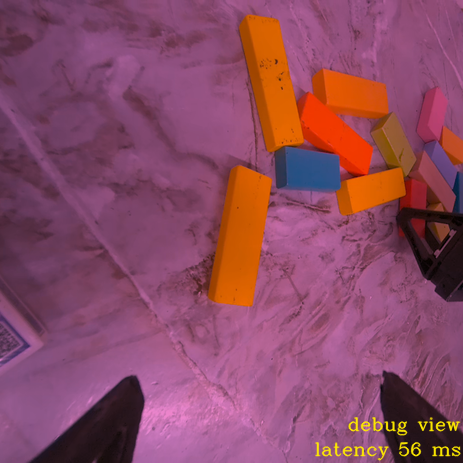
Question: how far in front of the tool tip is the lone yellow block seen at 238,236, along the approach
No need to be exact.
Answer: 101 mm

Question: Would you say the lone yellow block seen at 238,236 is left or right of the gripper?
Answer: left

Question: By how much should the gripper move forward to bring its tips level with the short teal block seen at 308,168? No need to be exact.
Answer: 156 mm

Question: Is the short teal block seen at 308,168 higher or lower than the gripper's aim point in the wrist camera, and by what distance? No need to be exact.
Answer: 41 mm up

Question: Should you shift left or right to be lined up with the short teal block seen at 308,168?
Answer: right

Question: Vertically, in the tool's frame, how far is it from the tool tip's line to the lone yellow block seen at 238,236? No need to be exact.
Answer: 9 mm up

